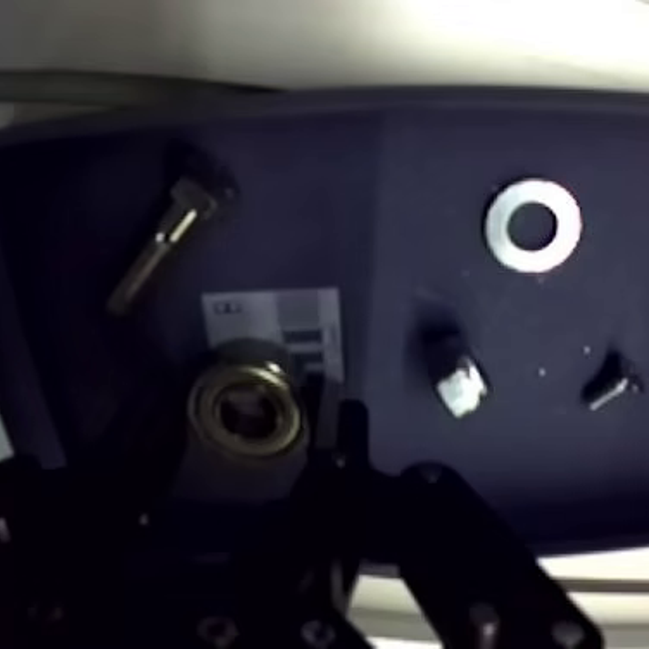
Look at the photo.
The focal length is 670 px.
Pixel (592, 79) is 0.0 cm above the work surface.
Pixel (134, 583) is 9.7 cm above the work surface.
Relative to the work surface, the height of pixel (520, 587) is 9.4 cm.
